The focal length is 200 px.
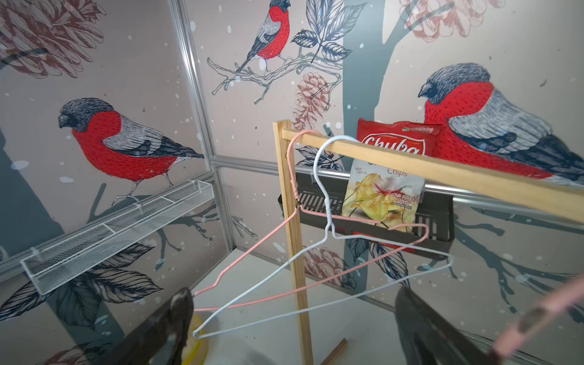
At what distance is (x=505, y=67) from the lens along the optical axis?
383 millimetres

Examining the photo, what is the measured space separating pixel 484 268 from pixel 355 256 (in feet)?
1.136

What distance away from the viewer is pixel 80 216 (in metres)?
0.541

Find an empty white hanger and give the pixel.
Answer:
[327,207]

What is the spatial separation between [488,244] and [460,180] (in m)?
0.571

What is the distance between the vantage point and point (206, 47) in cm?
68.6

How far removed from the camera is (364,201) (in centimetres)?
48.7

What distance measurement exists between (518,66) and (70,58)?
0.955m

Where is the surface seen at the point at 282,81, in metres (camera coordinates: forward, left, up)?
(0.614, 0.031, 0.276)

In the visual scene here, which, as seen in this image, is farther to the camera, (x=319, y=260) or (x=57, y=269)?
(x=319, y=260)

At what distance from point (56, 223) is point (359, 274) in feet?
2.897

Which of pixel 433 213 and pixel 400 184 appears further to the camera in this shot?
pixel 433 213

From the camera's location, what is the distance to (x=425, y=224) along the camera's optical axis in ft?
1.493

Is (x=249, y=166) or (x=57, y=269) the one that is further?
(x=249, y=166)

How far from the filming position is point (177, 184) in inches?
29.77

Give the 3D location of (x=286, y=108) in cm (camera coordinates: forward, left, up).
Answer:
(64.3, 2.1, 21.0)

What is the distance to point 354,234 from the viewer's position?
49.6 cm

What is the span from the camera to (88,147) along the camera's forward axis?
0.538 metres

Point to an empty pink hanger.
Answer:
(294, 187)
